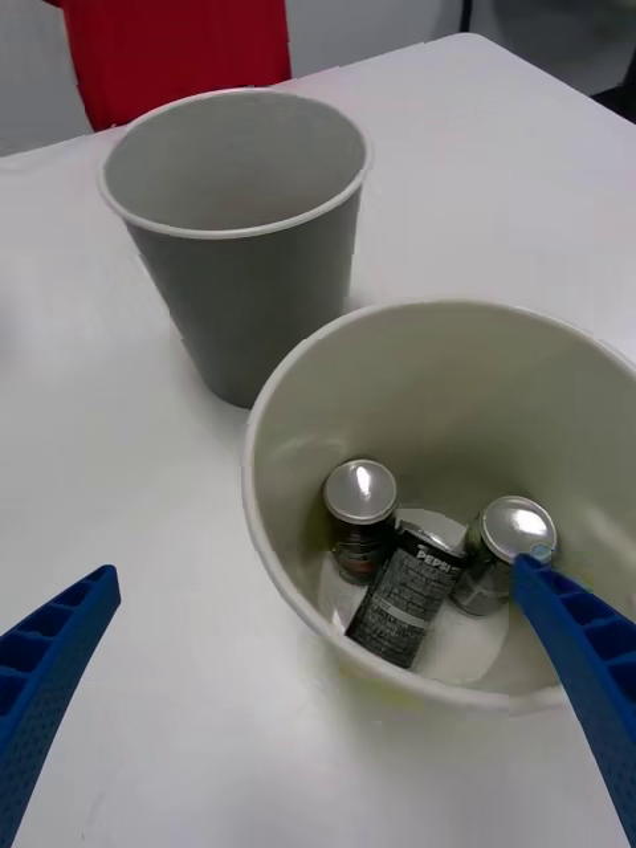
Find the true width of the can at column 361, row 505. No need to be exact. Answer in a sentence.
The can at column 361, row 505 is roughly 42 mm across.
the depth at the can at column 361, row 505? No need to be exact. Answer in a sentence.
The can at column 361, row 505 has a depth from the camera of 341 mm.
